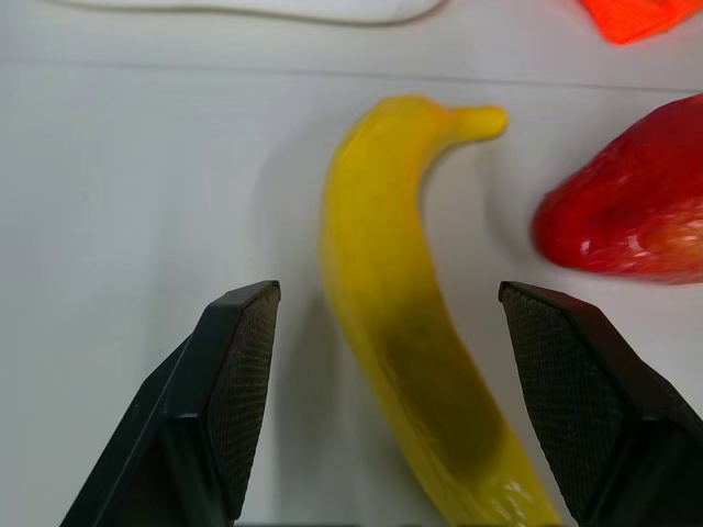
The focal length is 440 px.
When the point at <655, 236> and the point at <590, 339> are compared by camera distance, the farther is the point at <655, 236>.
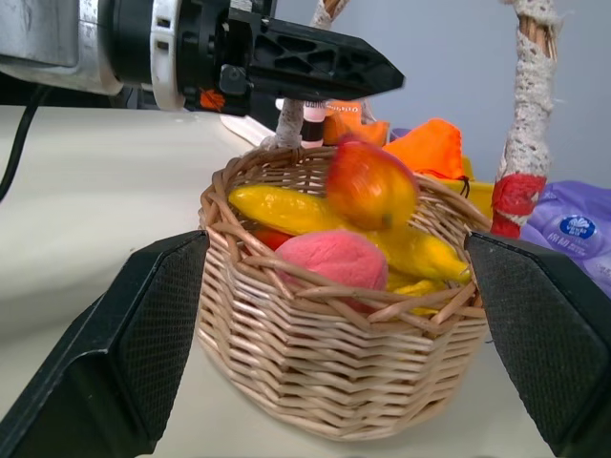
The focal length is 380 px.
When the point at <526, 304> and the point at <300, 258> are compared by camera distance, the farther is the point at <300, 258>.
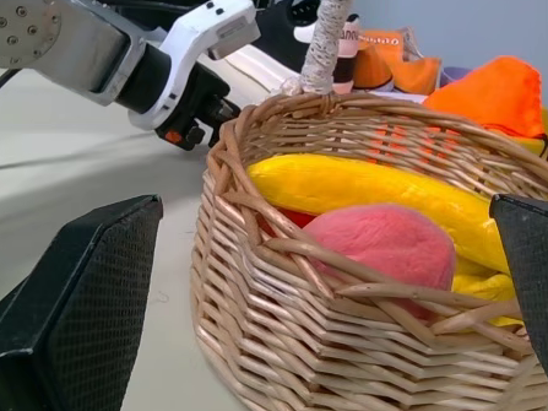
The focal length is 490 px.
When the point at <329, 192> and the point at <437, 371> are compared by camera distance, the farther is the point at <329, 192>.
